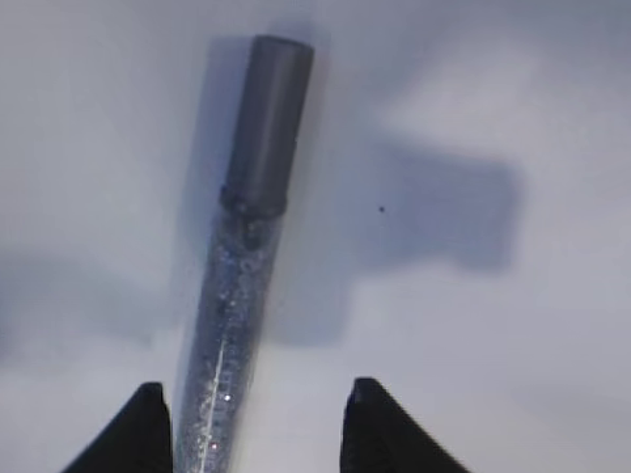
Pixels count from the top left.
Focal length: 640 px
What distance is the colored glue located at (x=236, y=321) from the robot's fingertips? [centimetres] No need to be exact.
about 3 centimetres
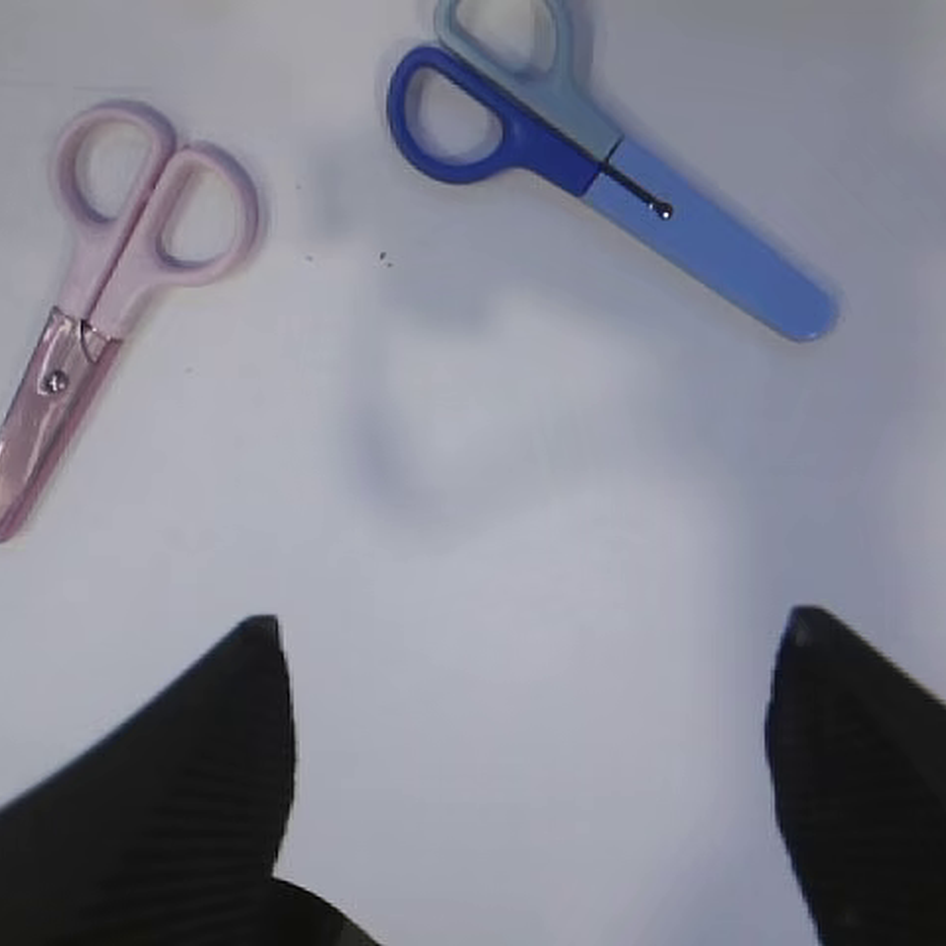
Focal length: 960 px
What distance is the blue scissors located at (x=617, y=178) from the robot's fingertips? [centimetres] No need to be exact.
about 15 centimetres
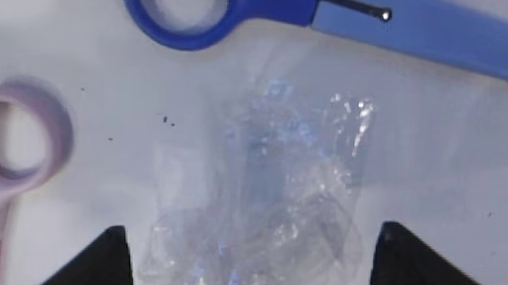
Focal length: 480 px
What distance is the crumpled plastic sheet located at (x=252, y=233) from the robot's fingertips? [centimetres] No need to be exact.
about 4 centimetres
